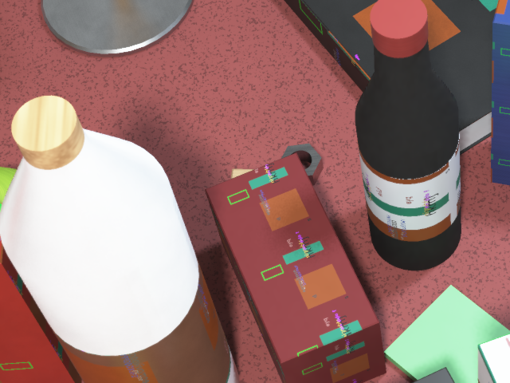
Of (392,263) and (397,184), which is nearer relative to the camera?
(397,184)

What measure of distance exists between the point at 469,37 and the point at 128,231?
385 millimetres

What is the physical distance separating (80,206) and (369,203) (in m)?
0.270

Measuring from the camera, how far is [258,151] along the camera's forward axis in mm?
985

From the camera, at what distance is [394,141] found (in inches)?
31.40

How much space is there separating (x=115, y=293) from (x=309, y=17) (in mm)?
385

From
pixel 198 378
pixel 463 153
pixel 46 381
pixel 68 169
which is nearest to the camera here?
pixel 68 169

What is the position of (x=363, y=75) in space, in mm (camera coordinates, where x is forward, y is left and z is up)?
(974, -75, 80)

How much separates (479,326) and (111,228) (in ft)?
1.016

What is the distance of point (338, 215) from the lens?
0.950 meters

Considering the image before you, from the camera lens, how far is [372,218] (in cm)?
89.3

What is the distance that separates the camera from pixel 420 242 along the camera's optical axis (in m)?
0.888

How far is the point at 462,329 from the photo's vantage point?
88.8 centimetres

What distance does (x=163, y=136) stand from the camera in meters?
1.002

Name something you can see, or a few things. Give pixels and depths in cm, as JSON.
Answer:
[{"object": "box", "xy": [296, 276], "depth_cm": 84.6}]

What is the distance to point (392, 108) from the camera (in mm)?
783

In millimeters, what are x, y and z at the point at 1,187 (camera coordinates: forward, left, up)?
(910, 163, 2)

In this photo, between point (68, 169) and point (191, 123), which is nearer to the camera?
point (68, 169)
